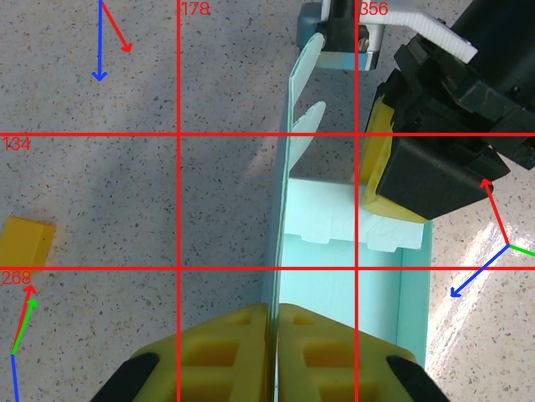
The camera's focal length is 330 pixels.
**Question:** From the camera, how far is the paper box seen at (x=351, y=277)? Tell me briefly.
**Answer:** About 25.2 cm.

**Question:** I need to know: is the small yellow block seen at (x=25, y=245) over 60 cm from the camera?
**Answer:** no

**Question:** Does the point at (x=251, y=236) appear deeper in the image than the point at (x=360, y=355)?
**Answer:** yes

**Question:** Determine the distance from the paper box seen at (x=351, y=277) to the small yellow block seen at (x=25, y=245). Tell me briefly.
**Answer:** I get 25.6 cm.

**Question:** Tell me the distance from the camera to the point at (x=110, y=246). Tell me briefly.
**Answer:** The point at (x=110, y=246) sits about 26.6 cm away.

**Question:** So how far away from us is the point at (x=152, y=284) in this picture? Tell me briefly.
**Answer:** Roughly 26.0 cm.

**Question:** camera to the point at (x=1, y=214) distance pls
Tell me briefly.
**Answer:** Around 27.3 cm.

